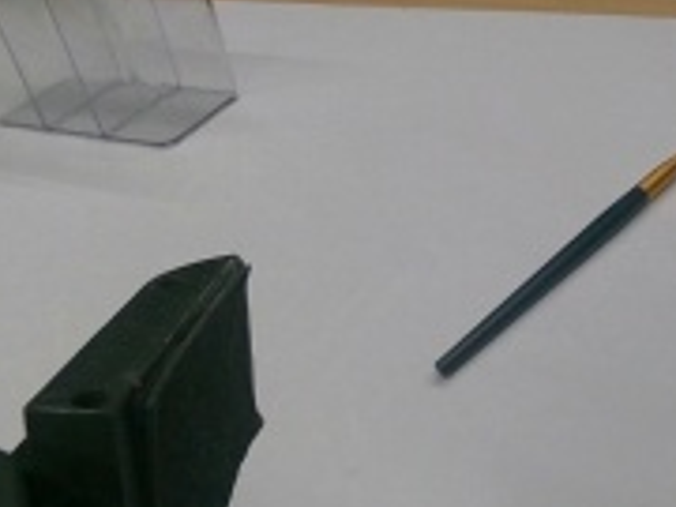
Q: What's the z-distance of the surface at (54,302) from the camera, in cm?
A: 31.2 centimetres
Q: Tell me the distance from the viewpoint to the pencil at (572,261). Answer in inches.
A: 10.4 inches
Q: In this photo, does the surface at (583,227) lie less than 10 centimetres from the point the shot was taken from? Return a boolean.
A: false
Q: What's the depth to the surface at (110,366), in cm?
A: 7.7 centimetres
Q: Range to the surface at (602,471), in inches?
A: 7.8 inches
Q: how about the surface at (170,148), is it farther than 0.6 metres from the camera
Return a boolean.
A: false
